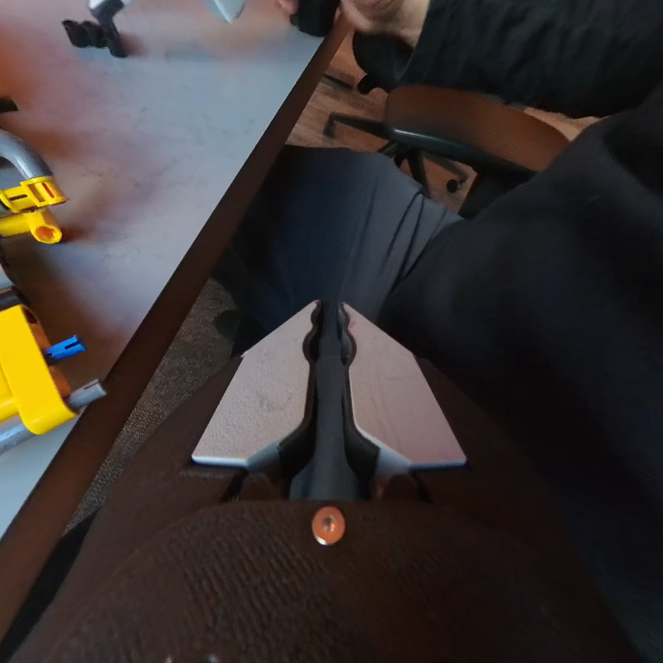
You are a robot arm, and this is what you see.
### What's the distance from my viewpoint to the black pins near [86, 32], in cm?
14.4 cm

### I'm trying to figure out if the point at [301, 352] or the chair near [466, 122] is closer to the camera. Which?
the point at [301, 352]

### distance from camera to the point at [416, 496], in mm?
59 mm

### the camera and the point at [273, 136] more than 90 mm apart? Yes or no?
yes

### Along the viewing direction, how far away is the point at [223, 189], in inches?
5.3 in

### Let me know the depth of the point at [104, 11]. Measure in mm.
135 mm

